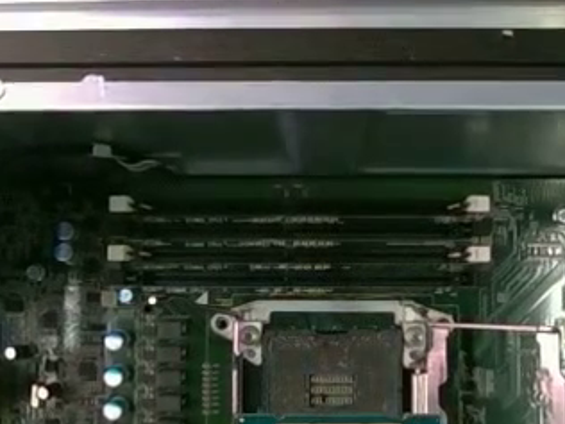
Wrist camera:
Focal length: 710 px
What depth does the camera see the surface at (320,212) at? Roughly is fine. The camera is 0.31 meters from the surface at (320,212).
is the surface at (131,269) further away than 0.59 meters from cam
Yes or no? no
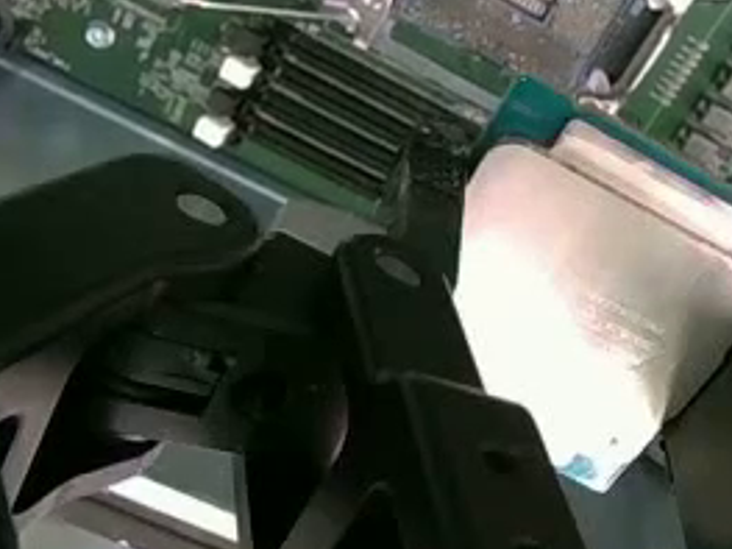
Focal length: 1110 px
What depth does the camera see the surface at (674,542) at? Roughly is fine. The camera is 0.30 meters from the surface at (674,542).
is the surface at (48,296) further away than 0.05 meters from cam
Yes or no? yes
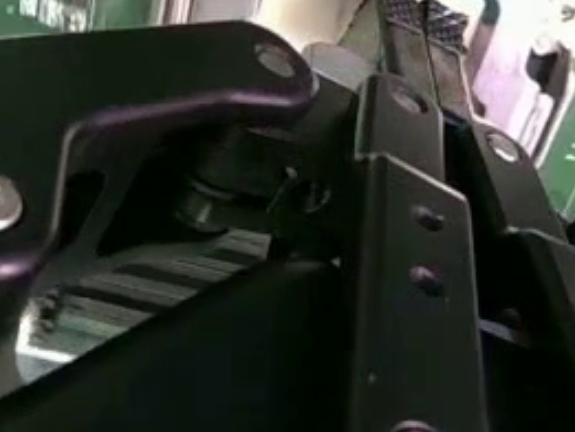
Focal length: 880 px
What depth does the camera see the surface at (263,98) at? Roughly is fine. The camera is 0.11 meters from the surface at (263,98).
is the surface at (300,265) further away than 0.04 meters from cam
Yes or no? yes
